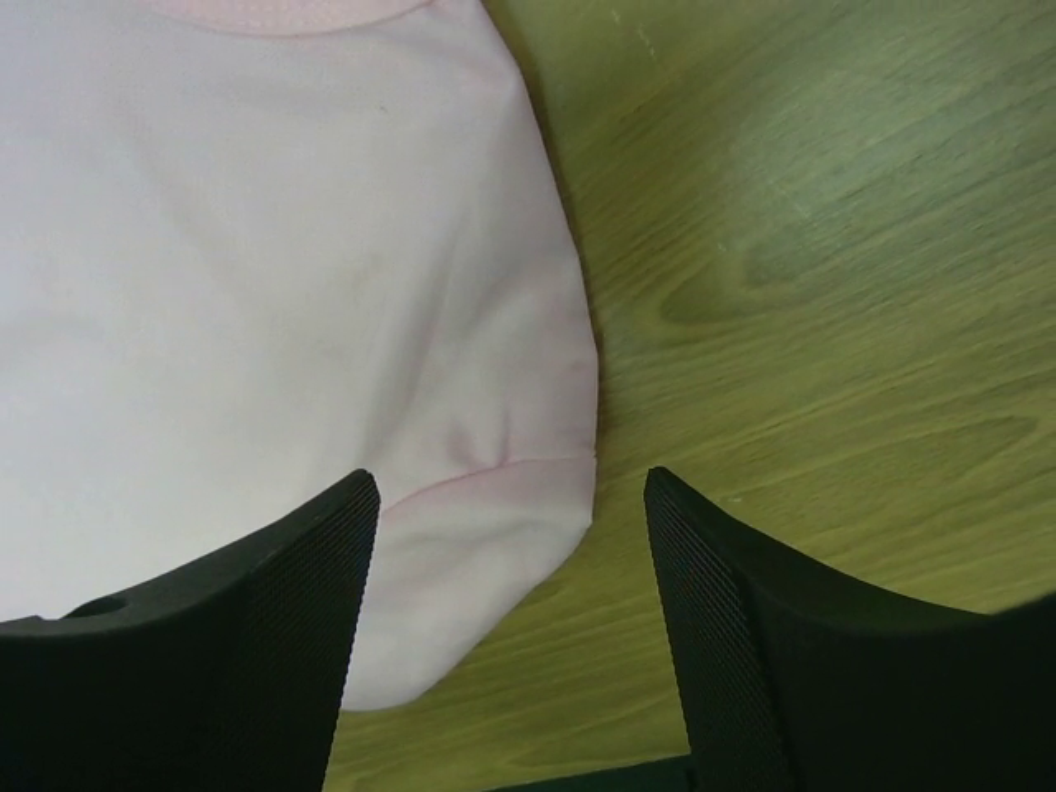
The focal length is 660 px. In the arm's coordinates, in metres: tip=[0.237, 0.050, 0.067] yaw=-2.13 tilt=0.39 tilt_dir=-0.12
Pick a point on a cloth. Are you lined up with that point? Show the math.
Cloth: pixel (291, 264)
Going straight down, the gripper lands at: (541, 386)
Offset right in the image ≈ -0.071 m
Offset up in the image ≈ 0.034 m
Image right, in the arm's axes = (cos(yaw), sin(yaw)) = (cos(-2.13), sin(-2.13)) = (-0.531, -0.848)
Image up, in the arm's axes = (-sin(yaw), cos(yaw)) = (0.848, -0.531)
Move = offset right × image right + offset up × image up = -0.071 × (-0.531, -0.848) + 0.034 × (0.848, -0.531) = (0.067, 0.042) m
Goal = tip + move = (0.237, 0.050) + (0.067, 0.042) = (0.304, 0.092) m
Distance to move = √(0.067² + 0.042²) = 0.079 m
Lined up (within 0.02 m)? 0.079 ≥ 0.02, so no
